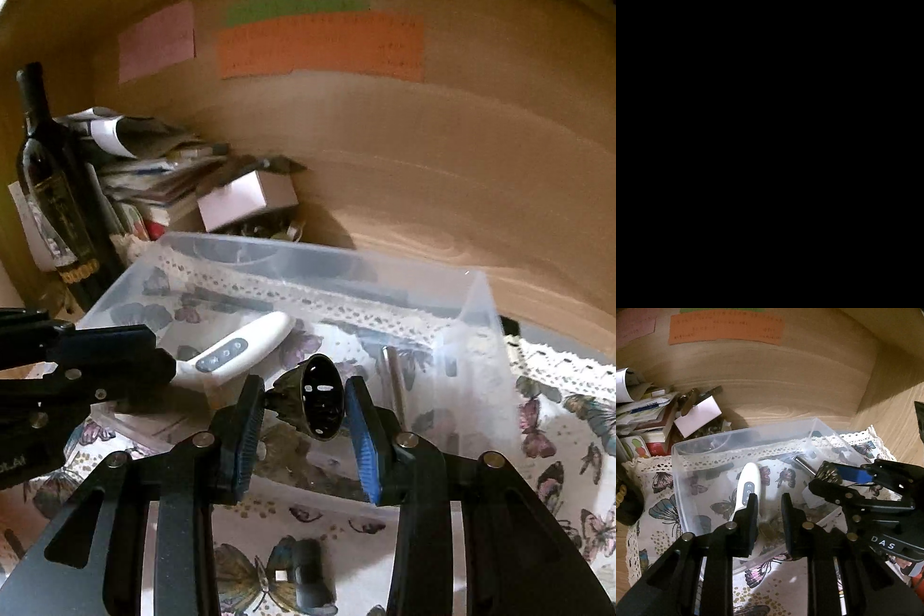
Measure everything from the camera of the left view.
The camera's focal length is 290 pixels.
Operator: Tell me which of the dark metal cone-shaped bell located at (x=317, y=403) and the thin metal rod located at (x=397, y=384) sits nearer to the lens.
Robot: The dark metal cone-shaped bell.
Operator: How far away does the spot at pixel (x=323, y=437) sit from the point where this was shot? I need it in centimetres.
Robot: Approx. 11.1 cm.
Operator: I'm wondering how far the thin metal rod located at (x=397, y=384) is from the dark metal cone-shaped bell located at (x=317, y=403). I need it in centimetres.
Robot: Approx. 9.6 cm.
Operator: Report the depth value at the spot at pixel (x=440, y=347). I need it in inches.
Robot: Approx. 8.8 in.
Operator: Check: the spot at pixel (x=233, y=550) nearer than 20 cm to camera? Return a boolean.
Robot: True
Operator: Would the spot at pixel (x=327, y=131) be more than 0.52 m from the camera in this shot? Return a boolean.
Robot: False
